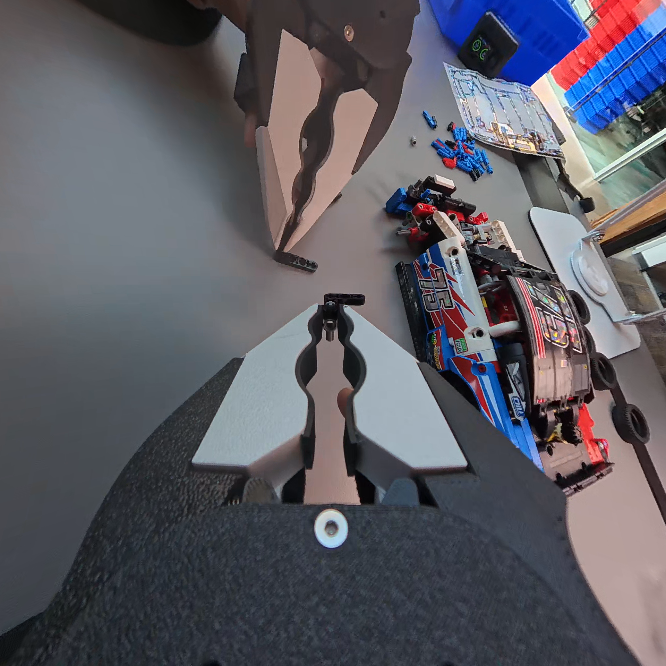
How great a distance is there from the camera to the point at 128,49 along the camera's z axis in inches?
7.61

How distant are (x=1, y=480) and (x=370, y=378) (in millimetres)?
146

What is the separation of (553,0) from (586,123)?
479.0 centimetres

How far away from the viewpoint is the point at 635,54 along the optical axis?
3.110 meters

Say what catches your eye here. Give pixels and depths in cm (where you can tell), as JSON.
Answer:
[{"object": "printed instruction sheet", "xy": [501, 111], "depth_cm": 43.1}, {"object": "short dark pin", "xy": [329, 325]}, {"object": "small black L-shaped lego liftarm", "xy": [344, 299]}]

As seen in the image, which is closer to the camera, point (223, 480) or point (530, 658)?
point (530, 658)

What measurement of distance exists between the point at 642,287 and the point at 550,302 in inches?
145.79

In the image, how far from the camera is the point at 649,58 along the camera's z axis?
3074mm

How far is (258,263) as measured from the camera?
0.185m

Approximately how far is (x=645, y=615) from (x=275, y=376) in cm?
39.1

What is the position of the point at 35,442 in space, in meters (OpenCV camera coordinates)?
(-0.121, 0.045, 0.114)

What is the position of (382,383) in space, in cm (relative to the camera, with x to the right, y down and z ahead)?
(1.5, 1.5, 8.6)

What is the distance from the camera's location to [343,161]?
0.557 ft

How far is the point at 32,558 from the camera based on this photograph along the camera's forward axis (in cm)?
10.4

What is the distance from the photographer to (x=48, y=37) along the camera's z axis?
17.1 centimetres

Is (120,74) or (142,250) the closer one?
(142,250)

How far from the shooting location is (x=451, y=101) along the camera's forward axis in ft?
1.318

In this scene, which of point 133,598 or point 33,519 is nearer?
point 133,598
